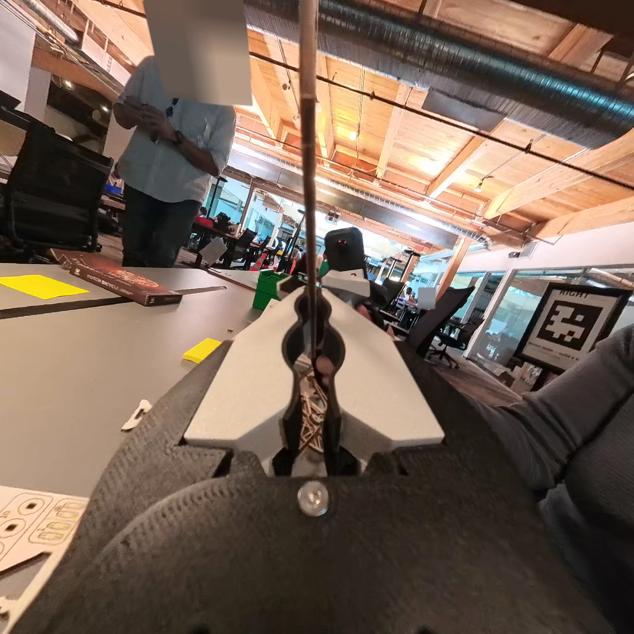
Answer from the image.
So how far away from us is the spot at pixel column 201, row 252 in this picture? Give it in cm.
Around 449.9 cm.
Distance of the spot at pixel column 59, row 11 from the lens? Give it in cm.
I'd estimate 406.2 cm.
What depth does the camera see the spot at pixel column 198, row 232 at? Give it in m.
The spot at pixel column 198, row 232 sits about 4.963 m away.
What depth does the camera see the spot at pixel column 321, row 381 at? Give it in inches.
It's about 10.4 in away.
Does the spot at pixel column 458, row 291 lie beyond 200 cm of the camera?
No.
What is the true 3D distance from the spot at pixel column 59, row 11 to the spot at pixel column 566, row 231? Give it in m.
Just about 9.156 m.
